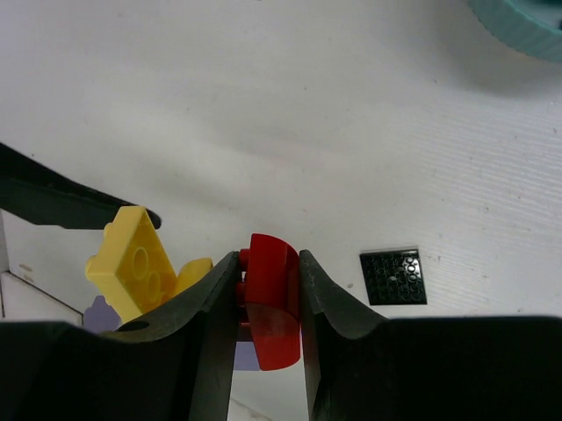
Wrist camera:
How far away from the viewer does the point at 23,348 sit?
About 3.3 centimetres.

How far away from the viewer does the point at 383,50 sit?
About 24.7 centimetres.

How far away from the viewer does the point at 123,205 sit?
About 16.6 centimetres.

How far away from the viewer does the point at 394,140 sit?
About 26.1 centimetres.

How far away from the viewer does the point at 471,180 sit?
About 24.7 centimetres.

